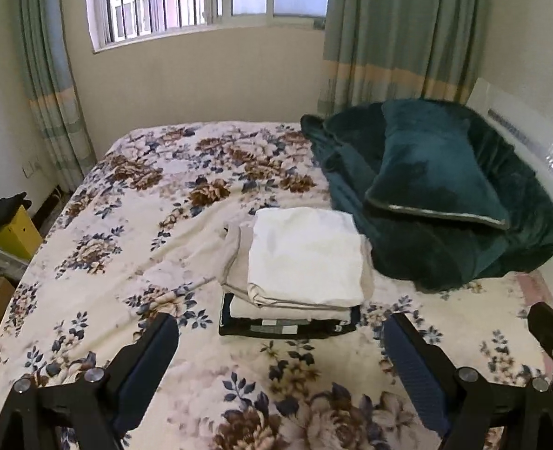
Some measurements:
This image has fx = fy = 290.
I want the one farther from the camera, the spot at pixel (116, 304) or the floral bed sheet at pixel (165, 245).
the floral bed sheet at pixel (165, 245)
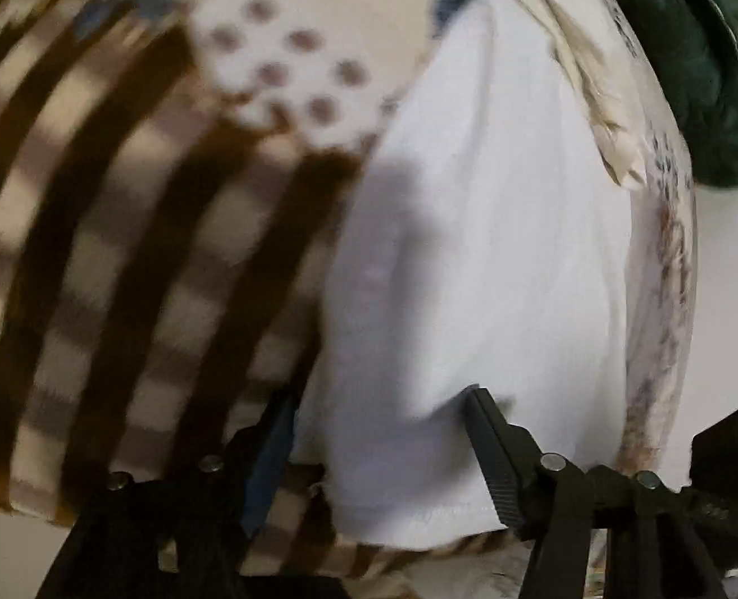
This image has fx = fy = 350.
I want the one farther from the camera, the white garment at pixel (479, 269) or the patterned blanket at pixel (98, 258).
the white garment
